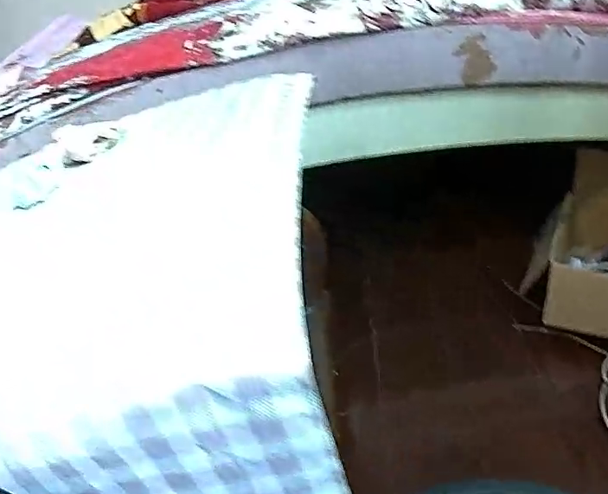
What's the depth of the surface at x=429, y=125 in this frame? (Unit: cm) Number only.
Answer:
78.6
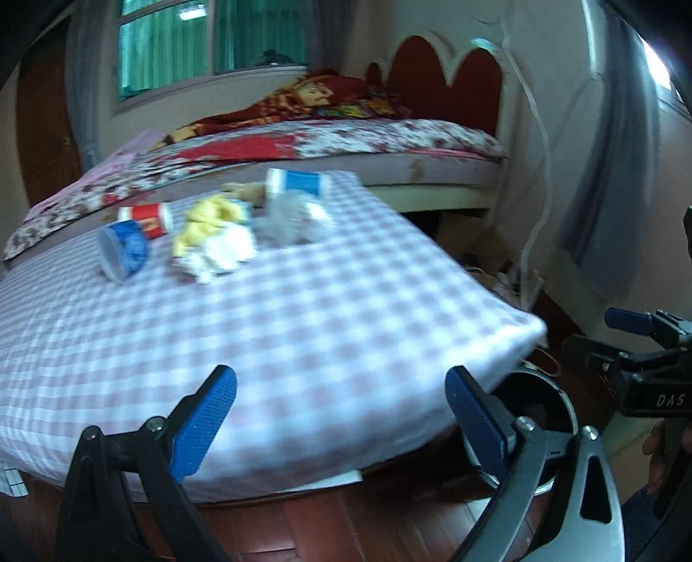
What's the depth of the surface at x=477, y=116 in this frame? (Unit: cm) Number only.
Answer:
80.2
